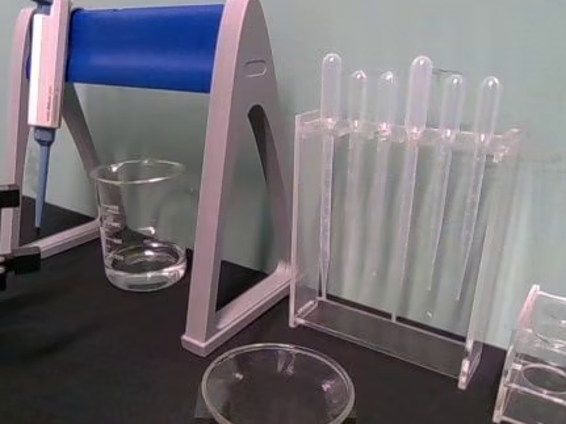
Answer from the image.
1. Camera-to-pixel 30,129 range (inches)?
20.8
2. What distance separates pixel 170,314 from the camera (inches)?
18.9
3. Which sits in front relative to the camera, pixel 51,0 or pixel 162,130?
pixel 51,0
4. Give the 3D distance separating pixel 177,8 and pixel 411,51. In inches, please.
7.5
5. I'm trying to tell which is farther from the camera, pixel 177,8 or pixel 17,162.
pixel 17,162
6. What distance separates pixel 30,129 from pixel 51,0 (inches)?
5.2
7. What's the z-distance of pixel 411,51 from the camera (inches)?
16.5
